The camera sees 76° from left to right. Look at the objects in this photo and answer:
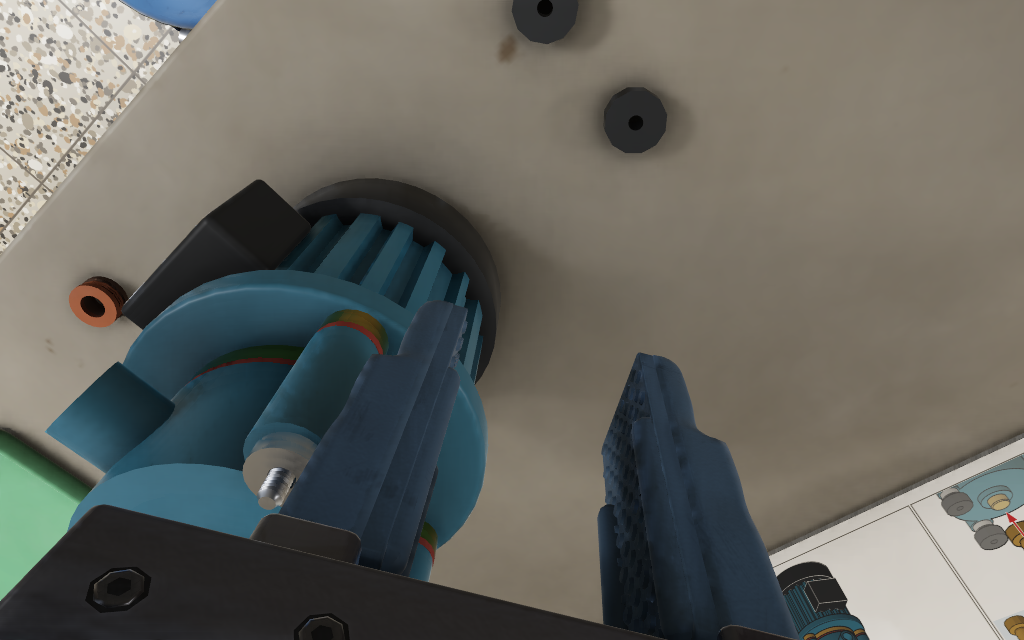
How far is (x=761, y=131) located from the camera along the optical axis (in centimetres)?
30.5

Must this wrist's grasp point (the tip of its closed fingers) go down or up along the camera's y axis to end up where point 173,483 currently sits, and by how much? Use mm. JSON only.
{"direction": "down", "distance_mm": 28}

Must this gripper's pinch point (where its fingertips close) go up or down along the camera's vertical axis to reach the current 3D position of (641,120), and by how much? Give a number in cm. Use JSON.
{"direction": "up", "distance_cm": 10.5}

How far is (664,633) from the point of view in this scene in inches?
3.26

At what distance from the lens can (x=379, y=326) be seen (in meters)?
0.209

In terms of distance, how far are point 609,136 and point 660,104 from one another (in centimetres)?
2.6

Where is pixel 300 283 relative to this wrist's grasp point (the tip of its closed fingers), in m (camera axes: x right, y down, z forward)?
(-0.074, -0.026, 0.056)

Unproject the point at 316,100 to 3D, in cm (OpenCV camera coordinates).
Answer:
(-9.3, -10.5, 31.0)

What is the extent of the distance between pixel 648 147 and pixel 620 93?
0.089 feet

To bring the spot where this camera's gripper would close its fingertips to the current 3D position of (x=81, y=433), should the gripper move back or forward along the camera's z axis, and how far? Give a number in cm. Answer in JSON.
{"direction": "forward", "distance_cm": 2.4}

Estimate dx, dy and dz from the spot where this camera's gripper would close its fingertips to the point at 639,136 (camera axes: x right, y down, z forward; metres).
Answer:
(0.052, -0.097, 0.142)

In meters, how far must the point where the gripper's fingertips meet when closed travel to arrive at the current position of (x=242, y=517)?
0.089

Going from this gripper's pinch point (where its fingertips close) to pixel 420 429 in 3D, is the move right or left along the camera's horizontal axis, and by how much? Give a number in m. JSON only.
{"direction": "left", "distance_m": 0.020}

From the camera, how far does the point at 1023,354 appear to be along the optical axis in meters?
0.353

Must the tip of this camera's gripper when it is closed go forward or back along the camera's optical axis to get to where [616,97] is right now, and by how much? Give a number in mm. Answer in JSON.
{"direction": "forward", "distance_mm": 137}

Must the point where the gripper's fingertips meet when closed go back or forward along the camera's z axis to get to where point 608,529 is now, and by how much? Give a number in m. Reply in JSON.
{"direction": "back", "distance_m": 0.027}

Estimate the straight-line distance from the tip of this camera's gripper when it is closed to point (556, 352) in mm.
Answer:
217

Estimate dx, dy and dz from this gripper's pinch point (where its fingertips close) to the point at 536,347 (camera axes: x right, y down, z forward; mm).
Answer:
(8, 1, 216)

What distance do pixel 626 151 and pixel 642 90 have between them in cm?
2.7

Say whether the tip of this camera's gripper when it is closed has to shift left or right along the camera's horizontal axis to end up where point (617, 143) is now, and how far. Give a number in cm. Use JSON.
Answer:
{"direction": "right", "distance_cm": 4.2}
